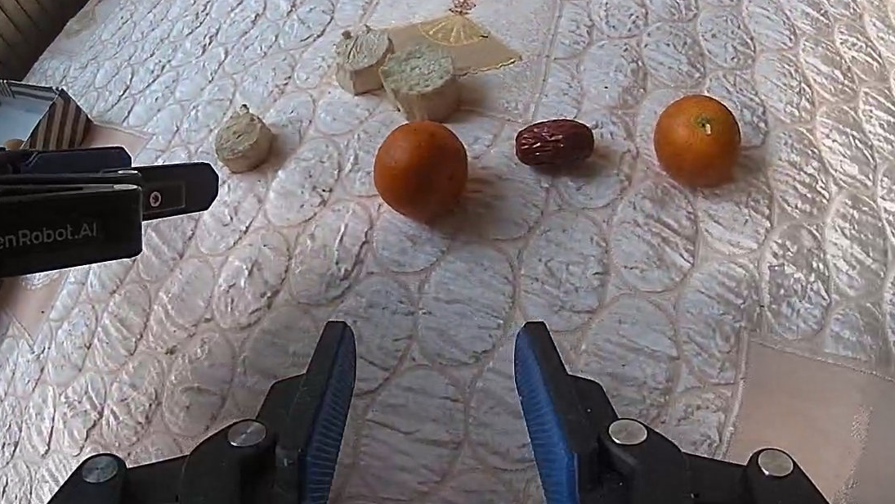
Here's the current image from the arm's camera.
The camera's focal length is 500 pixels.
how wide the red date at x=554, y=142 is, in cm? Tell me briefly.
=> Around 1.9 cm, I'd say.
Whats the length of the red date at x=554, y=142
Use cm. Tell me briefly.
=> 3.0 cm or so.
